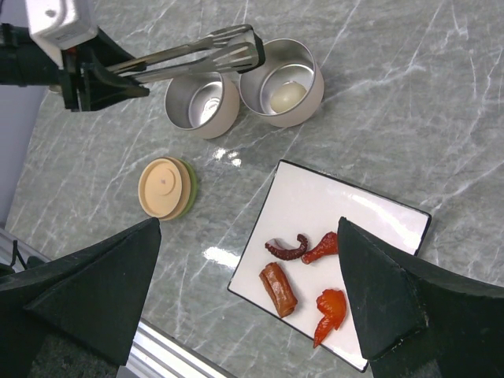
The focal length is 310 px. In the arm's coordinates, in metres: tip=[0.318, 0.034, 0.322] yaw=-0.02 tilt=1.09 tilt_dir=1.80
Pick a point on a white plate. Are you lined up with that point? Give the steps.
White plate: at (307, 202)
Going straight down, the gripper lands at: (353, 233)
Error right in the image ≈ -0.060 m
Error up in the image ≈ 0.044 m
Image right, in the arm's axes = (cos(yaw), sin(yaw)) = (cos(-0.02), sin(-0.02)) = (1.000, -0.020)
Image up, in the arm's axes = (-sin(yaw), cos(yaw)) = (0.020, 1.000)
Move = error right × image right + error up × image up = -0.060 × (1.000, -0.020) + 0.044 × (0.020, 1.000) = (-0.059, 0.045) m
Goal = tip + move = (0.318, 0.034) + (-0.059, 0.045) = (0.259, 0.079) m
Length of the move = √((-0.059)² + 0.045²) = 0.074 m
Lined up (within 0.02 m)? 0.074 ≥ 0.02, so no
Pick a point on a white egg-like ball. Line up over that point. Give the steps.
White egg-like ball: at (286, 98)
Going straight down, the gripper lands at: (353, 233)
Error right in the image ≈ -0.079 m
Error up in the image ≈ 0.195 m
Image right, in the arm's axes = (cos(yaw), sin(yaw)) = (cos(-0.02), sin(-0.02)) = (1.000, -0.020)
Image up, in the arm's axes = (-sin(yaw), cos(yaw)) = (0.020, 1.000)
Move = error right × image right + error up × image up = -0.079 × (1.000, -0.020) + 0.195 × (0.020, 1.000) = (-0.075, 0.197) m
Goal = tip + move = (0.318, 0.034) + (-0.075, 0.197) = (0.243, 0.231) m
Length of the move = √((-0.075)² + 0.197²) = 0.211 m
Already lined up (within 0.02 m)? 0.211 ≥ 0.02, so no
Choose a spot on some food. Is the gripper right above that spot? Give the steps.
Food: at (273, 279)
Going straight down, the gripper lands at: (353, 233)
Error right in the image ≈ -0.109 m
Error up in the image ≈ -0.063 m
Image right, in the arm's axes = (cos(yaw), sin(yaw)) = (cos(-0.02), sin(-0.02)) = (1.000, -0.020)
Image up, in the arm's axes = (-sin(yaw), cos(yaw)) = (0.020, 1.000)
Move = error right × image right + error up × image up = -0.109 × (1.000, -0.020) + (-0.063) × (0.020, 1.000) = (-0.110, -0.061) m
Goal = tip + move = (0.318, 0.034) + (-0.110, -0.061) = (0.208, -0.027) m
Length of the move = √((-0.110)² + (-0.061)²) = 0.126 m
Lined up (within 0.02 m)? 0.126 ≥ 0.02, so no
